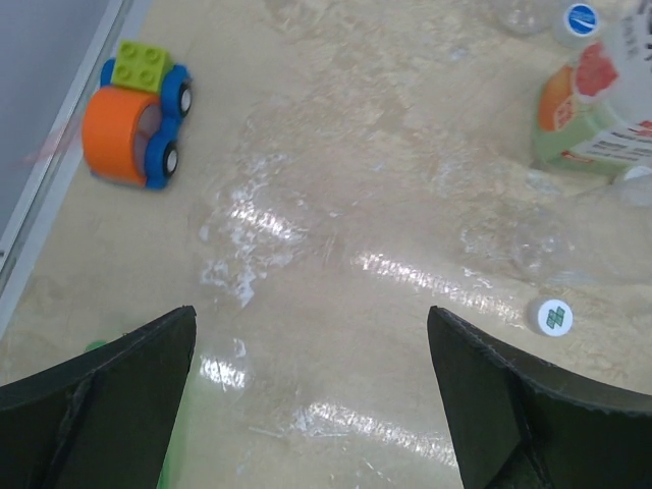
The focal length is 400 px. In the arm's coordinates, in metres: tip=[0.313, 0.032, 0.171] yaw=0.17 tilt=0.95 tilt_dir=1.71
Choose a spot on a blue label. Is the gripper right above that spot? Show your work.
Blue label: pixel (583, 17)
Spot straight below the gripper: (310, 302)
Offset right in the picture ≈ 0.220 m
Offset up in the picture ≈ 0.232 m
Picture right, in the arm's axes = (cos(yaw), sin(yaw)) = (cos(0.17), sin(0.17)) = (0.986, 0.169)
Picture up, in the arm's axes = (-sin(yaw), cos(yaw)) = (-0.169, 0.986)
Move = offset right * picture right + offset up * picture up = 0.220 * (0.986, 0.169) + 0.232 * (-0.169, 0.986) = (0.178, 0.266) m
New position = tip + move = (0.313, 0.032) + (0.178, 0.266) = (0.491, 0.298) m
Length of the move = sqrt(0.178^2 + 0.266^2) = 0.320 m
Lined up (within 0.02 m)? 0.320 >= 0.02, so no
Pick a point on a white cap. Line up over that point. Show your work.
White cap: pixel (548, 315)
Spot straight below the gripper: (310, 302)
Offset right in the picture ≈ 0.182 m
Offset up in the picture ≈ -0.009 m
Picture right, in the arm's axes = (cos(yaw), sin(yaw)) = (cos(0.17), sin(0.17)) = (0.986, 0.169)
Picture up, in the arm's axes = (-sin(yaw), cos(yaw)) = (-0.169, 0.986)
Move = offset right * picture right + offset up * picture up = 0.182 * (0.986, 0.169) + (-0.009) * (-0.169, 0.986) = (0.181, 0.022) m
New position = tip + move = (0.313, 0.032) + (0.181, 0.022) = (0.494, 0.054) m
Length of the move = sqrt(0.181^2 + 0.022^2) = 0.182 m
Lined up to begin with (within 0.02 m)? 0.182 >= 0.02, so no
